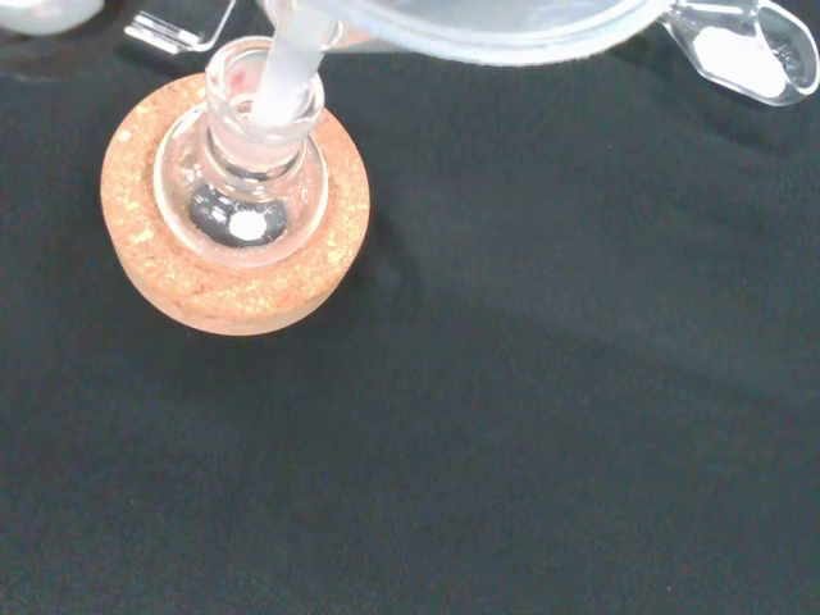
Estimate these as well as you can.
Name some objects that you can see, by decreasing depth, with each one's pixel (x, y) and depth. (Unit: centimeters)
- cork ring stand: [200, 294], 22.4 cm
- clear glass flask: [236, 190], 21.4 cm

